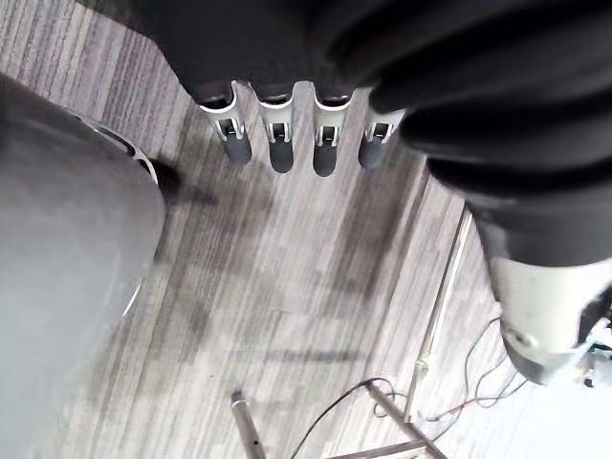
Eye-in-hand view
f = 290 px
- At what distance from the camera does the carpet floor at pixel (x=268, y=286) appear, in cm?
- 69.9 cm.
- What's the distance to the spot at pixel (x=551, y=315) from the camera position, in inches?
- 4.2 in.
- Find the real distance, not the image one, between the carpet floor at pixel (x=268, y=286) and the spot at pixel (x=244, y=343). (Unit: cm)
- 15.1 cm.
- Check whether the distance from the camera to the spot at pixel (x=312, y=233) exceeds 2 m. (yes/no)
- No.
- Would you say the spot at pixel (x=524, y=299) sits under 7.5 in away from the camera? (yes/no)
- Yes.
